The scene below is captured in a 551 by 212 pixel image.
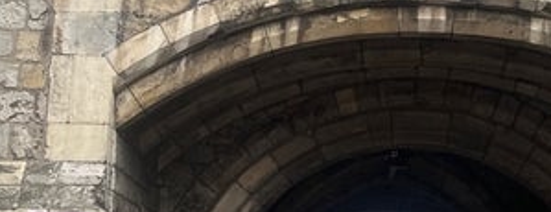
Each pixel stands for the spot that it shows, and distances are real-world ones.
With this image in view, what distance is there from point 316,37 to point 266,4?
1.26ft

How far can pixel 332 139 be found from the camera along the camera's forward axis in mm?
9955

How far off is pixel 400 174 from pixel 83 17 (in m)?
6.04

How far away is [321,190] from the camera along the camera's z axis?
494 inches

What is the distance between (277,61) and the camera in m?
8.19

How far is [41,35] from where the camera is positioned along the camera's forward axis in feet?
24.5

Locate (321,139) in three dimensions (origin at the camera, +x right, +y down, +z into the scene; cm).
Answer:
(38, 27, 986)

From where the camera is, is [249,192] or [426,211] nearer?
[249,192]

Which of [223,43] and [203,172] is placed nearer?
[223,43]

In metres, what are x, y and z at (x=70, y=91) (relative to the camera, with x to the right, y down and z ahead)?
(-1.21, -0.09, 7.37)

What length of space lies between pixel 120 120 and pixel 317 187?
5192 millimetres

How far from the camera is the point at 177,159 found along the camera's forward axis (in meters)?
9.19

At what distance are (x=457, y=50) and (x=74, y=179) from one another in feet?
9.16

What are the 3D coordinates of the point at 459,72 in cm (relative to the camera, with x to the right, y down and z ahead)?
(138, -25, 891)

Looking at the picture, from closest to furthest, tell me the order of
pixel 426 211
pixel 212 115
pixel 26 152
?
1. pixel 26 152
2. pixel 212 115
3. pixel 426 211

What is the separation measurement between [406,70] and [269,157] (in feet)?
4.53

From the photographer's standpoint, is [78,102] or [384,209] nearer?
[78,102]

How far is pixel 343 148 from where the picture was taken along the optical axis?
1013cm

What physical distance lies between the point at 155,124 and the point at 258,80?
80 centimetres

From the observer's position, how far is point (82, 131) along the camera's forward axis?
7.33 metres

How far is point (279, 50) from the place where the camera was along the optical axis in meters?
7.45

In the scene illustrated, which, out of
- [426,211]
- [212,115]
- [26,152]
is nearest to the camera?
[26,152]

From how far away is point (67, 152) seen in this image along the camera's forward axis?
24.0ft
